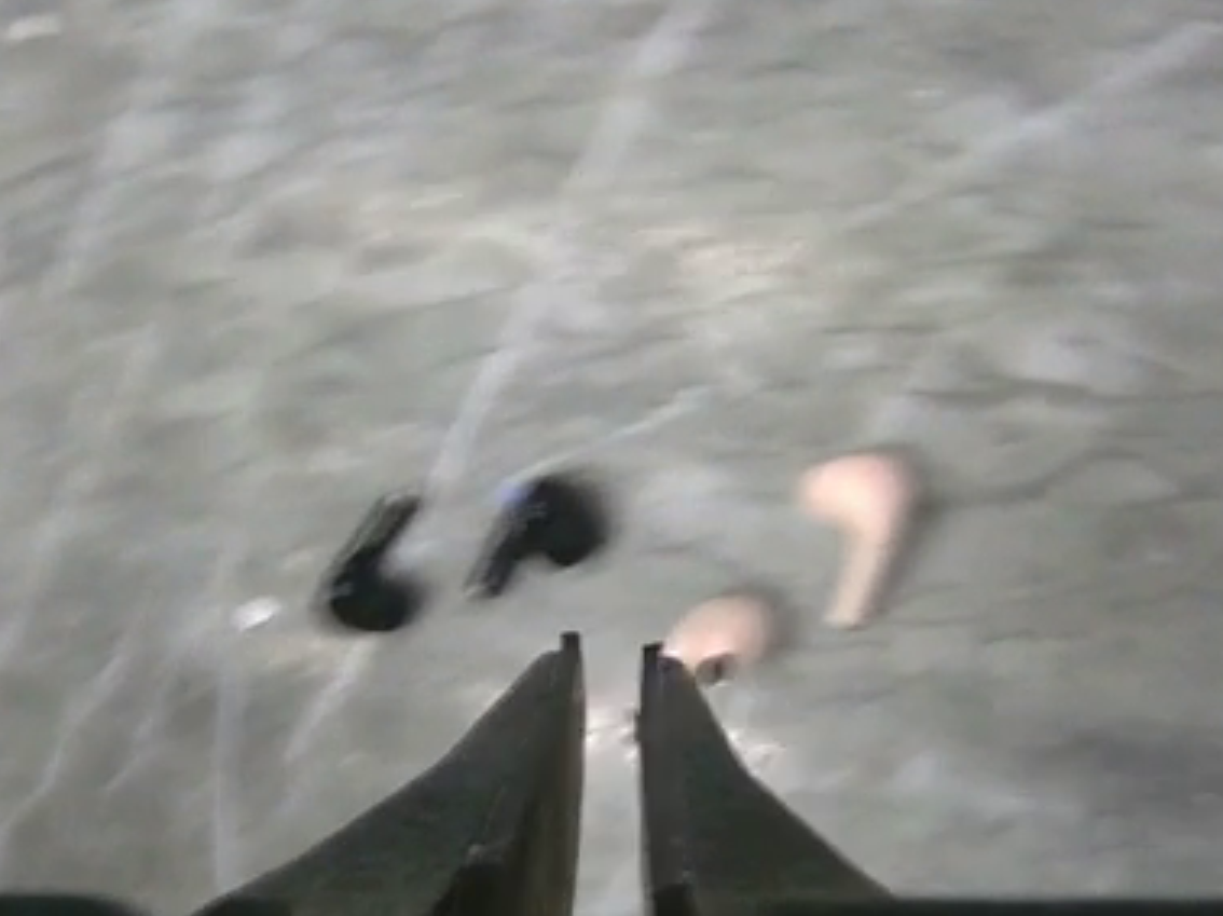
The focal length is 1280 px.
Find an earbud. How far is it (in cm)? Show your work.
Position in the image: (360, 597)
Opposite edges: (368, 516), (368, 629)
Apparent size = 629 − 516 = 113 px
True size ≈ 2.4 cm
Distance = focal length × true size / apparent size = 1280 × 2.4 / 113 = 27.2 cm
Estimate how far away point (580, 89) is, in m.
0.244
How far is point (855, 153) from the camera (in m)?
0.228
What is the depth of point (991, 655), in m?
0.225
